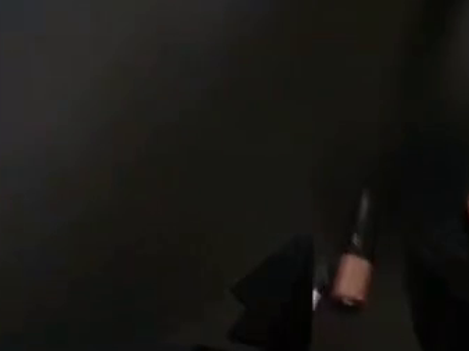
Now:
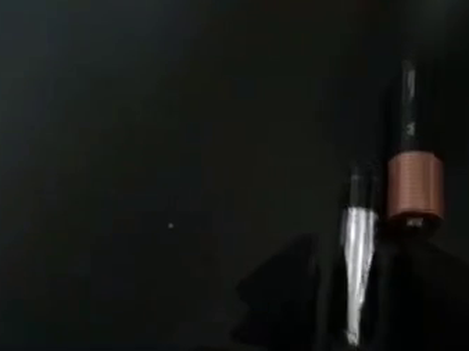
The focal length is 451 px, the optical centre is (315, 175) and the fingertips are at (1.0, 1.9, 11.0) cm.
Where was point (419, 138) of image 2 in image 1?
[363, 249]
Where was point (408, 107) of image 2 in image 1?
[359, 224]
